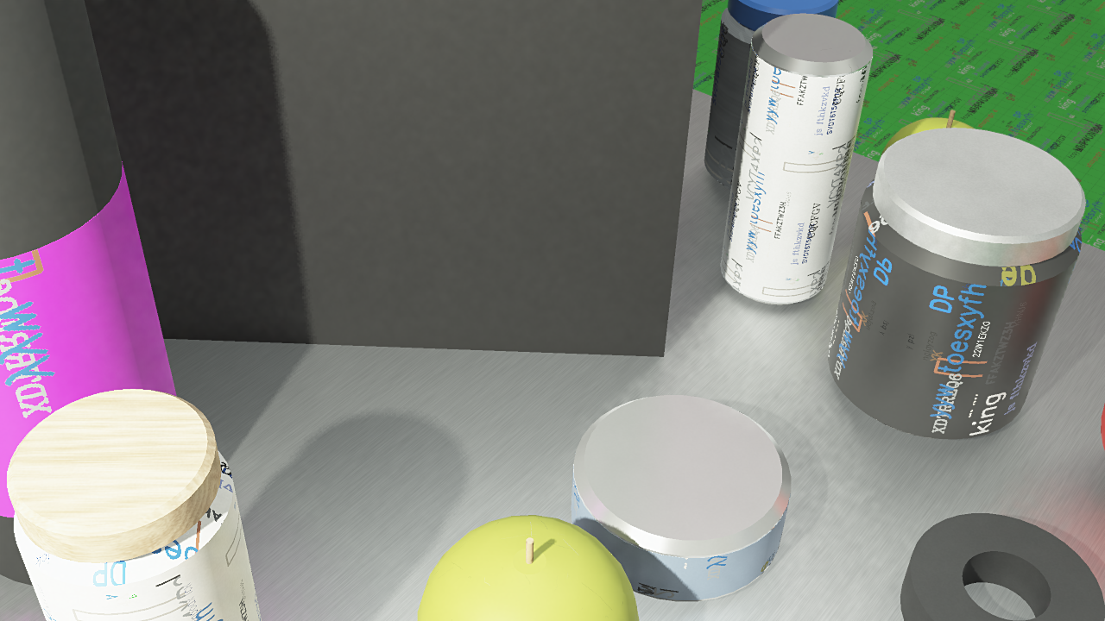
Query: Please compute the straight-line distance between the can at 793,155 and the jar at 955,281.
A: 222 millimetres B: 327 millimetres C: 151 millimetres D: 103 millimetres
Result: D
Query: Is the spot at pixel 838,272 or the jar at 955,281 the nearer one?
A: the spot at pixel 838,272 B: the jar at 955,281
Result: B
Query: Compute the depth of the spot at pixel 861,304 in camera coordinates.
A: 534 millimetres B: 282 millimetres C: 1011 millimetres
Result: A
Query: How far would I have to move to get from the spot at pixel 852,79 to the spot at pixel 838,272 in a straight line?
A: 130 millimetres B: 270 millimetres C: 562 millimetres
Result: A
